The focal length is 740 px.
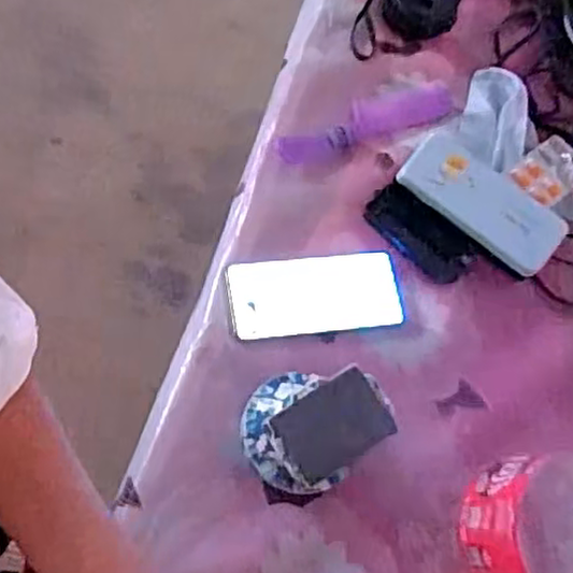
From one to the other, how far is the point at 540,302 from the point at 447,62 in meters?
0.286

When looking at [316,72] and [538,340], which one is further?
[316,72]

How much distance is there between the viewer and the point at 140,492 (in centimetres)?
65.0

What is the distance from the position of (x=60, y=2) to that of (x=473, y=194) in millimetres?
1367

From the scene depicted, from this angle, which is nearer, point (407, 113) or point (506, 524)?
point (506, 524)

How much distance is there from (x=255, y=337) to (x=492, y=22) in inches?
18.80

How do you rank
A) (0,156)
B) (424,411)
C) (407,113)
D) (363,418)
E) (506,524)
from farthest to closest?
(0,156) > (407,113) > (424,411) > (363,418) > (506,524)

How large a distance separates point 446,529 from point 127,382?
1.035 meters

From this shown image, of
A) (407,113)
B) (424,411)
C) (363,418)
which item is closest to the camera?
(363,418)

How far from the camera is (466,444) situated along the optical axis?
27.50 inches

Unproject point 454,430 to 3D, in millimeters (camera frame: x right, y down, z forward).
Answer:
(146, 127, 704)

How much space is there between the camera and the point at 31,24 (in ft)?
5.629

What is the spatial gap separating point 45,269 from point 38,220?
11.1cm

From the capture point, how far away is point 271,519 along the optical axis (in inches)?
26.19

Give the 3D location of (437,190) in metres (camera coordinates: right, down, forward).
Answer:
(0.146, -0.096, 0.768)

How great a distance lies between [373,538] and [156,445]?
201 mm

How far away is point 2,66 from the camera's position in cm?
166.8

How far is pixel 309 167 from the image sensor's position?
78.4 centimetres

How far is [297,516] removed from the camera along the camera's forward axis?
2.199 feet

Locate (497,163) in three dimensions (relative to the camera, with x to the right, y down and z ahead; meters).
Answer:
(0.212, -0.127, 0.801)

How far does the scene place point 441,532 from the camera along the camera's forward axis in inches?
25.86

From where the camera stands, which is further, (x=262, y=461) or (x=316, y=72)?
(x=316, y=72)

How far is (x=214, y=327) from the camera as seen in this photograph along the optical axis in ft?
2.301
